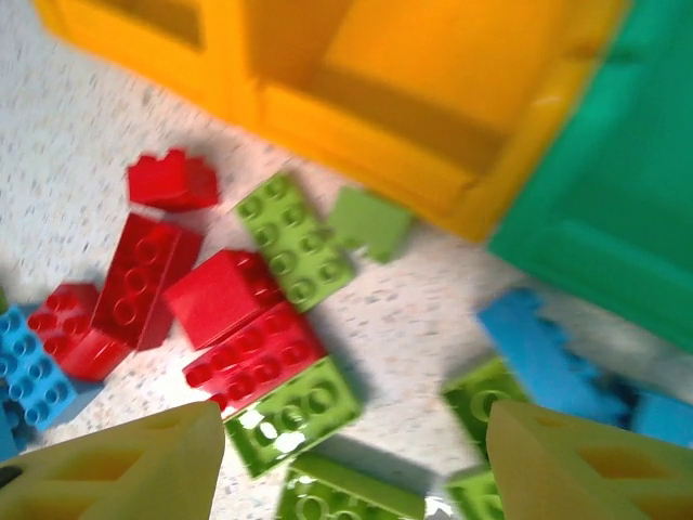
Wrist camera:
Q1. To reach the green brick at pixel (321, 488), how far do I go left or right, up or down, forward or back, in inches?
A1. 0.5 in left, 3.9 in down and 2.2 in forward from the fingertips.

Q2. distance left right from fingers to the glossy lime brick at pixel (309, 268), in inches?
A2. It comes to 0.8 in left.

Q3. How far forward until the jaws are level with the glossy lime brick at pixel (309, 268), in inches?
A3. 4.4 in in the pointing direction.

